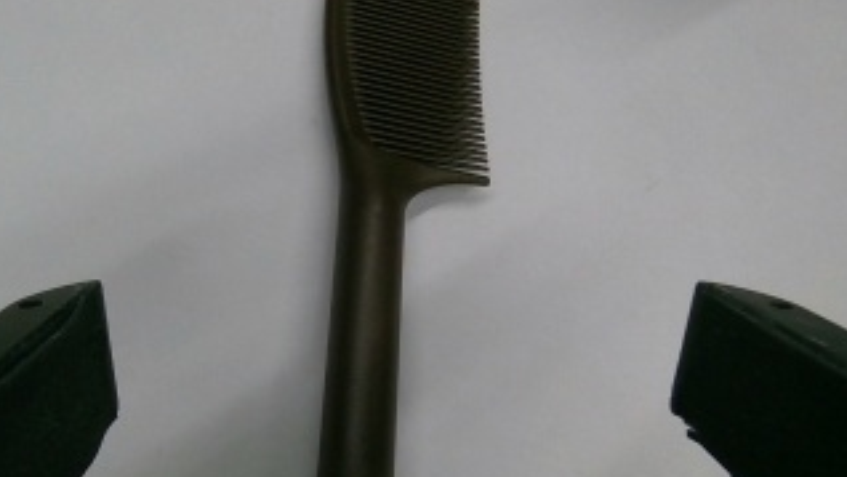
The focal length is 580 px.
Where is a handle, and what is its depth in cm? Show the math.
Position in the image: (358, 411)
Edges: (326, 375), (395, 378)
Apparent span = sqrt((395 - 326)^2 + (378 - 375)^2) = 69 px
True span ≈ 1.7 cm
Depth = focal length * true span / apparent span = 580 * 1.7 / 69 = 14.3 cm
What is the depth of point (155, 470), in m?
0.15
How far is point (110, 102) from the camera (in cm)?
16.8
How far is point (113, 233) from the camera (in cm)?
15.9
